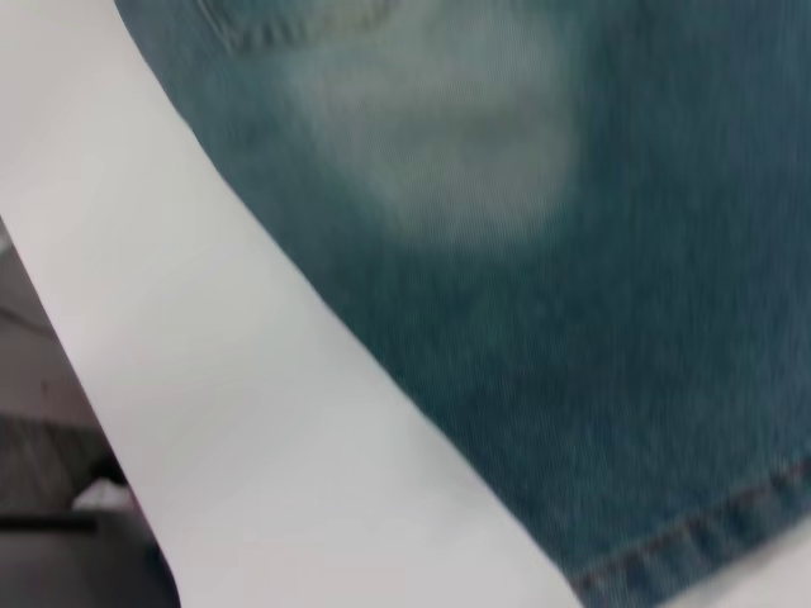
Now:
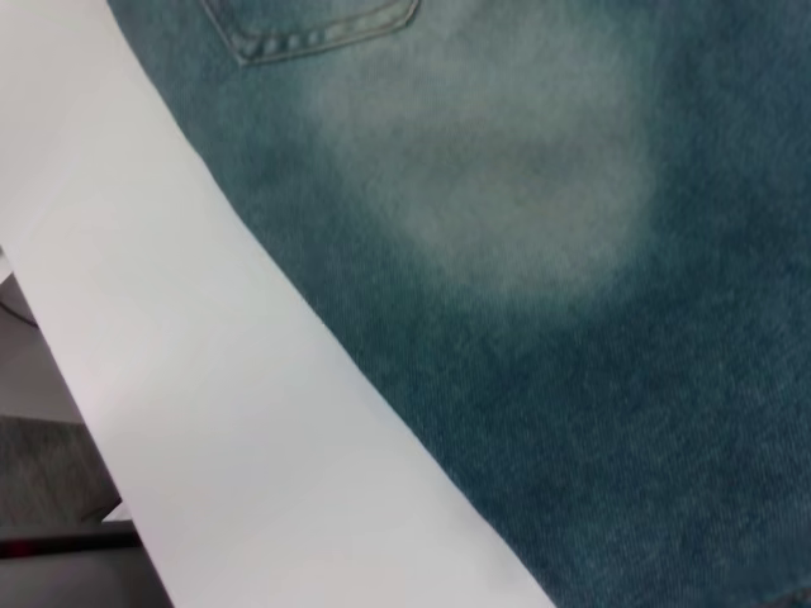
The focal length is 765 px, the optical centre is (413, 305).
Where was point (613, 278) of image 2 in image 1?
[544, 223]
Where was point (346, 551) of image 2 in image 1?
[304, 458]
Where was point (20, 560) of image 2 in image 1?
out of view
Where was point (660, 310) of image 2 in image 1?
[581, 249]
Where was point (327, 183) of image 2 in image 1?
[302, 148]
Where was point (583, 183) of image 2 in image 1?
[521, 148]
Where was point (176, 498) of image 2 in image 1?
[148, 420]
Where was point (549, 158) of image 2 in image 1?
[494, 129]
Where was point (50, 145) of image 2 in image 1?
[47, 116]
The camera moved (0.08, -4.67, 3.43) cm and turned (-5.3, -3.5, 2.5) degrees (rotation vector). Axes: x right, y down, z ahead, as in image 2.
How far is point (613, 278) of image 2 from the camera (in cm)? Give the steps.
In image 1: (544, 223)
Lens distortion: small
Corrected for the turn = (544, 223) rotated by (5.3, 3.5, -2.5) degrees = (590, 142)
Disparity in y = 142 - 278 = -136 px
Pixels from centre = 142 - 305 = -163 px
Depth = (focal length * move down - pixels from centre * move ahead) / disparity = (765 * (-4.67) - (-163) * 3.43) / (-136) = (-3572.55 - (-559.09)) / (-136) = -3013.46 / (-136) = 22.2 cm
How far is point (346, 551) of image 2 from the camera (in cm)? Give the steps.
In image 1: (304, 458)
Lens distortion: small
Corrected for the turn = (304, 458) rotated by (5.3, 3.5, -2.5) degrees = (358, 388)
Disparity in y = 388 - 551 = -163 px
Pixels from centre = 388 - 305 = 83 px
Depth = (focal length * move down - pixels from centre * move ahead) / disparity = (765 * (-4.67) - 83 * 3.43) / (-163) = (-3572.55 - 284.69) / (-163) = -3857.24 / (-163) = 23.7 cm
